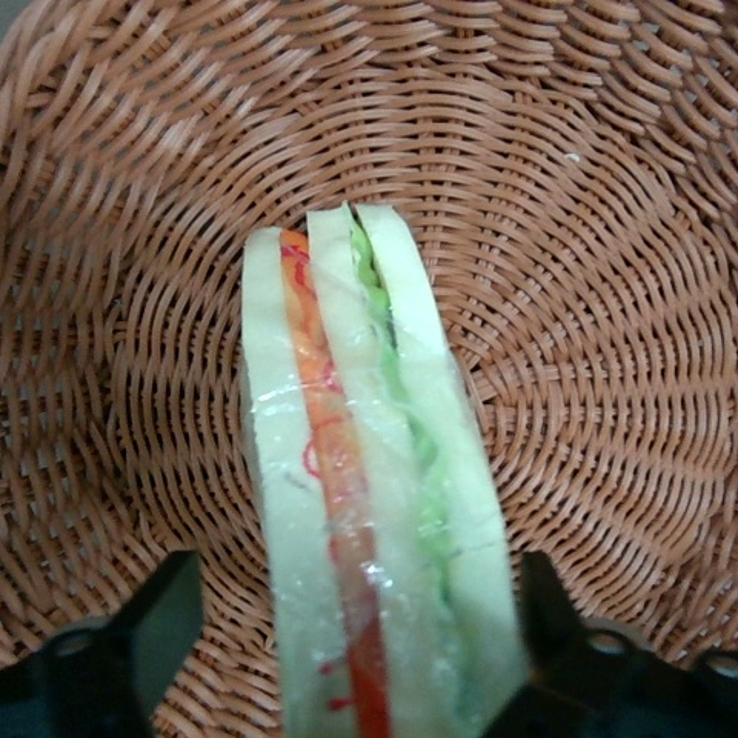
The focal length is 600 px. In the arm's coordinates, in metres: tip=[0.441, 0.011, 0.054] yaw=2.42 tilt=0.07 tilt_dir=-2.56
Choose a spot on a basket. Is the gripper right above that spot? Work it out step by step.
Basket: pixel (644, 188)
Going straight down, the gripper lands at: (364, 567)
Gap right in the image ≈ 0.090 m
Gap up in the image ≈ 0.108 m
Image right, in the arm's axes = (cos(yaw), sin(yaw)) = (cos(2.42), sin(2.42)) = (-0.751, 0.661)
Image up, in the arm's axes = (-sin(yaw), cos(yaw)) = (-0.661, -0.751)
Move = gap right × image right + gap up × image up = 0.090 × (-0.751, 0.661) + 0.108 × (-0.661, -0.751) = (-0.139, -0.022) m
Goal = tip + move = (0.441, 0.011) + (-0.139, -0.022) = (0.302, -0.011) m
Length of the move = √((-0.139)² + (-0.022)²) = 0.141 m
Lined up (within 0.02 m)? 0.141 ≥ 0.02, so no
